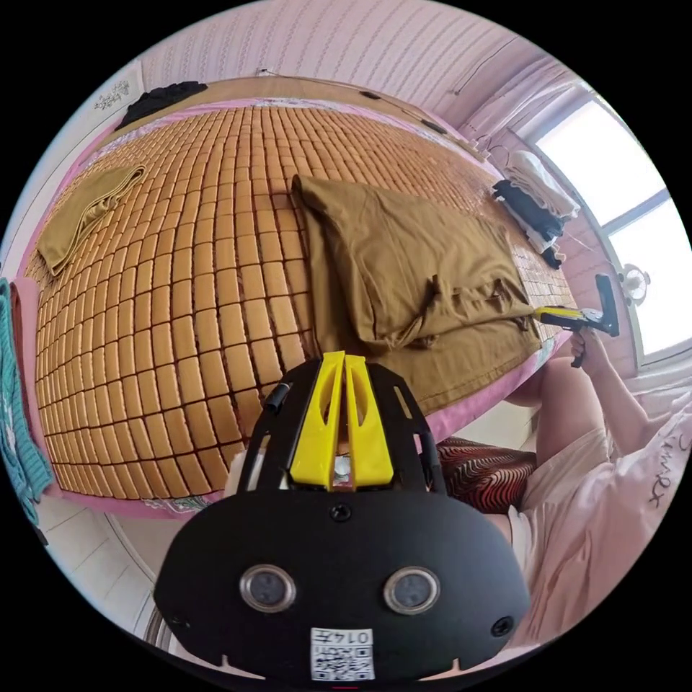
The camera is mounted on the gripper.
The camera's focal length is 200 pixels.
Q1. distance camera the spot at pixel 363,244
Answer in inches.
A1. The depth is 10.4 in.

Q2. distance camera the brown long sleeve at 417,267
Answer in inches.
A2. The depth is 11.3 in.

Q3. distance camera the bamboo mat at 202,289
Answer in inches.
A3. The depth is 7.4 in.

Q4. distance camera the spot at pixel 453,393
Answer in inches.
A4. The depth is 10.5 in.

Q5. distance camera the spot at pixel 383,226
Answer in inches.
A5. The depth is 11.2 in.

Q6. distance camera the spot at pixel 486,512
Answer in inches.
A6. The depth is 10.9 in.

